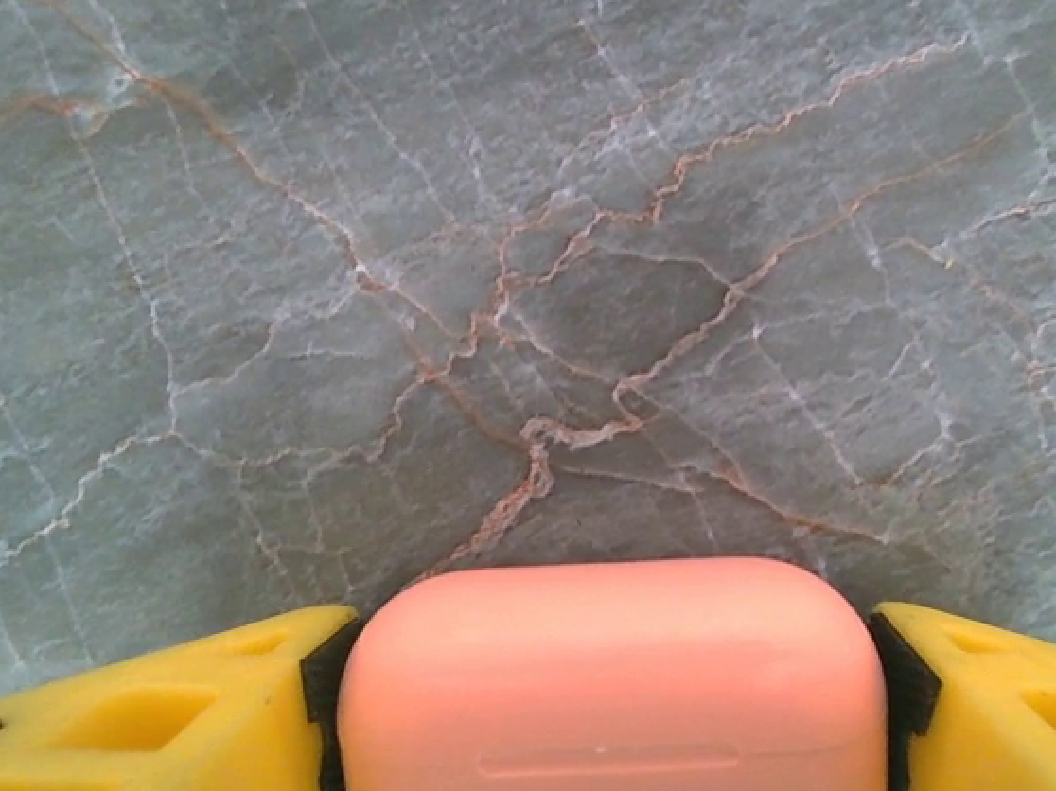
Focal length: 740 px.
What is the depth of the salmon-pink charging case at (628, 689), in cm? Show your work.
Real span ≈ 5.6 cm
Edges: (343, 689), (882, 689)
Apparent span = 882 - 343 = 539 px
Depth = focal length × real span / apparent span = 740 × 5.6 / 539 = 7.7 cm
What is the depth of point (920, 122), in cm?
8.6
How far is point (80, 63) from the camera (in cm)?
8.8
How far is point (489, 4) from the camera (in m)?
0.09
